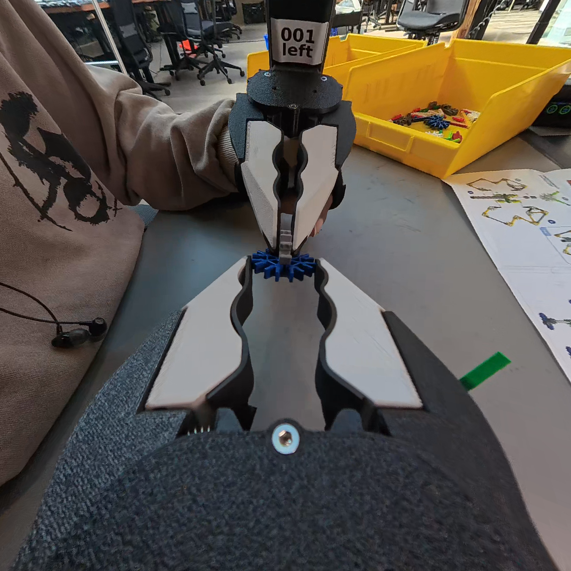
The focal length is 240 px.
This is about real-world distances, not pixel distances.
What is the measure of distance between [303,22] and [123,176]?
0.924 ft

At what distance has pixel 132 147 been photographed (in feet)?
0.977

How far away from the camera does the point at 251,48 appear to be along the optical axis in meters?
4.418

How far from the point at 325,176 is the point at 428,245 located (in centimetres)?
17.7

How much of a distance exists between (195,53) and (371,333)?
5338mm

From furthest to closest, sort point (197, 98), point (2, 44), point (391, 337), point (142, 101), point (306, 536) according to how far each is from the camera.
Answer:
point (197, 98) → point (142, 101) → point (2, 44) → point (391, 337) → point (306, 536)

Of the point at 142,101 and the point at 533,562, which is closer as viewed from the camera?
the point at 533,562

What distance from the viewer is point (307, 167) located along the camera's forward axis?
15.6 centimetres

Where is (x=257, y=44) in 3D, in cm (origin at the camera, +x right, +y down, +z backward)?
(-53.6, -459.9, -456.5)

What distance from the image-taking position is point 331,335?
8.3cm

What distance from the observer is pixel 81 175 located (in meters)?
0.248

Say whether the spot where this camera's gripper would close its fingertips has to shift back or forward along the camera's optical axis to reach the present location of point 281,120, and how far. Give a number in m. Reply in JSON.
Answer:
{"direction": "forward", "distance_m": 0.029}

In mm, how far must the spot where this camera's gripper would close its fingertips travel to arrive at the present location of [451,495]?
125

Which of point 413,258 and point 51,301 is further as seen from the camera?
point 413,258

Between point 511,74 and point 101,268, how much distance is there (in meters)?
0.693

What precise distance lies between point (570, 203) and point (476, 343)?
0.260 m

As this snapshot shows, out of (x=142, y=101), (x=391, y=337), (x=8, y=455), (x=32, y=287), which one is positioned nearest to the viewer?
(x=391, y=337)

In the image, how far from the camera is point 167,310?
233mm

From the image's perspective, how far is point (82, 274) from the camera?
21.5 cm

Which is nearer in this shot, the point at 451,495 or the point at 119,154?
the point at 451,495

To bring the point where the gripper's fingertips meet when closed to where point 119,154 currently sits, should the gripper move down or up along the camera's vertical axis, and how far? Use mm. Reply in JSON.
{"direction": "up", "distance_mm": 153}

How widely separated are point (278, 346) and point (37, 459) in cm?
18.0

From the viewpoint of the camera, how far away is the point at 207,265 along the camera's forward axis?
0.268m

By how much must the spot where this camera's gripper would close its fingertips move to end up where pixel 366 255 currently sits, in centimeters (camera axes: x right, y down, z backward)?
(8.9, -1.8, -11.1)

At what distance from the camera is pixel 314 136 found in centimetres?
16.8

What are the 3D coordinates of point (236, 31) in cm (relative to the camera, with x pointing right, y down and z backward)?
(-93.4, -487.9, -459.9)

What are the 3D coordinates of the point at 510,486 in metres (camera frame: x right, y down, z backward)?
(0.045, 0.041, -0.048)
